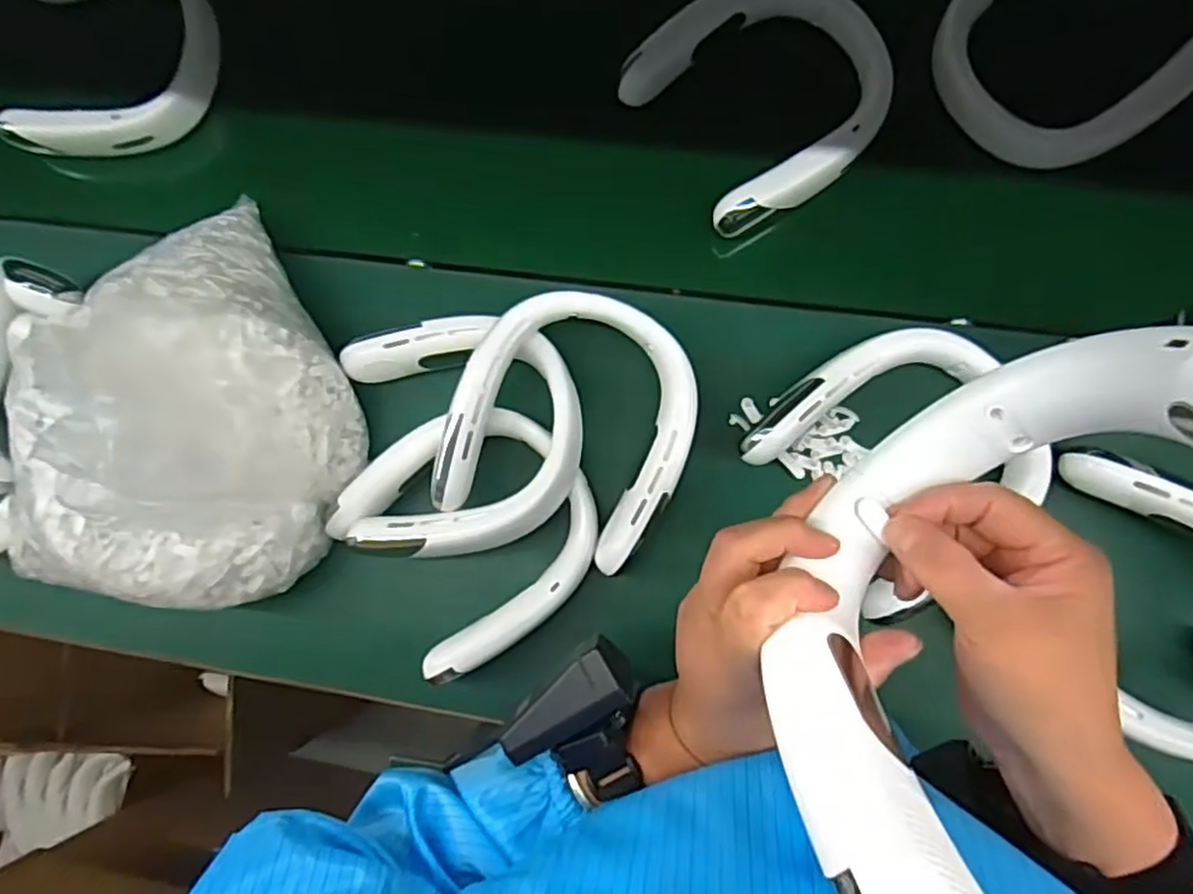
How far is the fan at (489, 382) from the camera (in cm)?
56.9
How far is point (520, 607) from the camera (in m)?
0.591
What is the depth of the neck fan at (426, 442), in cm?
58.8
